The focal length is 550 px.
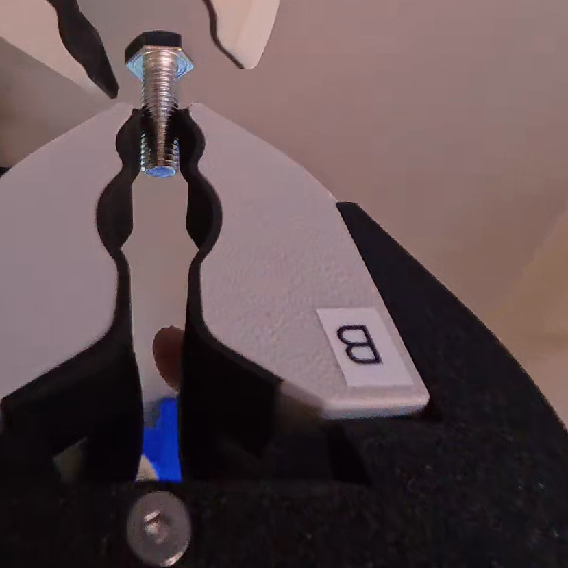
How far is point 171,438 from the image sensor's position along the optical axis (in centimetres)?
39.5

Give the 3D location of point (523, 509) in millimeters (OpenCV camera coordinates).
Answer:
(22, 20, 69)

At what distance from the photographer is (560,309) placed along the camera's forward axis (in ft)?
1.336

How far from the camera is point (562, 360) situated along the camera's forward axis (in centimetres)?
44.6

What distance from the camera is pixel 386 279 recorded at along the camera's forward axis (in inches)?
3.46

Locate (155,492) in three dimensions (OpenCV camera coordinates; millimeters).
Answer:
(-13, 19, 58)

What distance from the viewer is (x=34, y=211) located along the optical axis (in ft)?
0.280

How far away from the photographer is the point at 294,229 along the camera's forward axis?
93 millimetres

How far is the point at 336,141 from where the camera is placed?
28.9cm

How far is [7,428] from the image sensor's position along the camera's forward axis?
0.063m

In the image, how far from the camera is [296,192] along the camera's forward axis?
0.325ft
